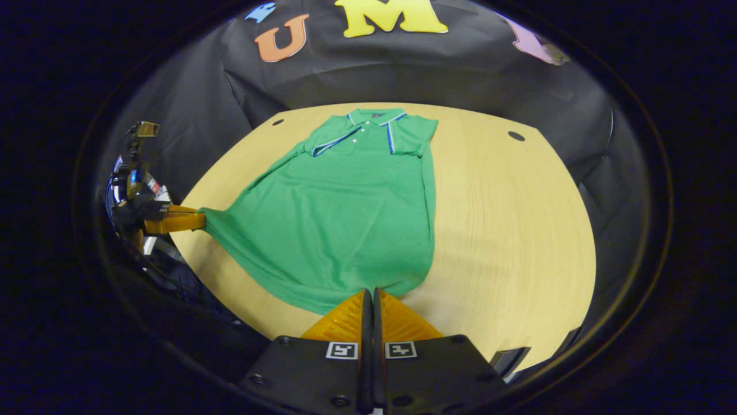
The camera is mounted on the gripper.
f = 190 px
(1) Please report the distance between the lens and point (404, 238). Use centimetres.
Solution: 22.8
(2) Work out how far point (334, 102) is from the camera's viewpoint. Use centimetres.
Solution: 61.1
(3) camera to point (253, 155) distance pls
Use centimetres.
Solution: 44.5
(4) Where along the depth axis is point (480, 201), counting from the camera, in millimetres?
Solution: 244
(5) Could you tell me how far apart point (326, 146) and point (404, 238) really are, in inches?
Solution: 11.3
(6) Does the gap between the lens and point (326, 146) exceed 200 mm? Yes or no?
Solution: yes
